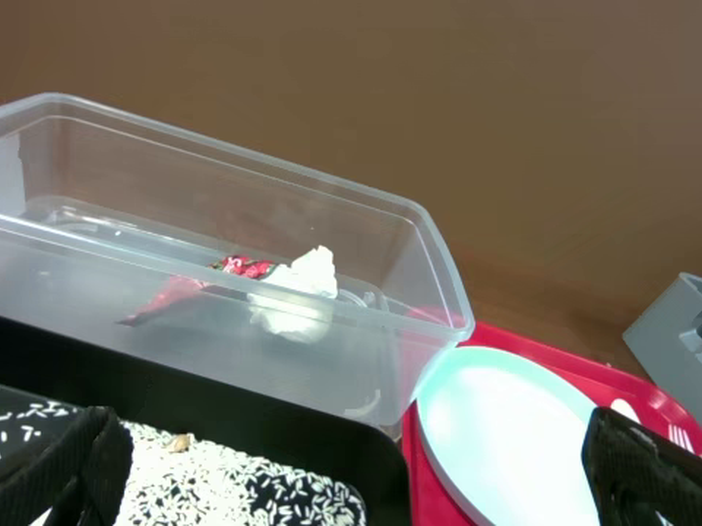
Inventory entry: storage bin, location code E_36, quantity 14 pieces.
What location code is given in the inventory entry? E_36
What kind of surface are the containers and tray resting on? A plain brown surface
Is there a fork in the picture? Yes, a white one
Find which of the black tray at pixel x=155, y=420 and the plate at pixel x=518, y=440 lies farther from the camera. Use a full sentence. Seen from the camera, of the black tray at pixel x=155, y=420 and the plate at pixel x=518, y=440 the further one is the plate.
Which one is deeper in the image, the surface at x=414, y=253 or the surface at x=136, y=54? Use a full sentence. Out of the surface at x=136, y=54 and the surface at x=414, y=253, the one further from the camera is the surface at x=136, y=54.
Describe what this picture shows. A clear plastic tub holding a red wrapper and a crumpled white item sits by a black tray scattered with white grains, next to a red tray with a pale plate and white cutlery, with dark gripper fingers at the bottom edges.
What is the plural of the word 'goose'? Geese
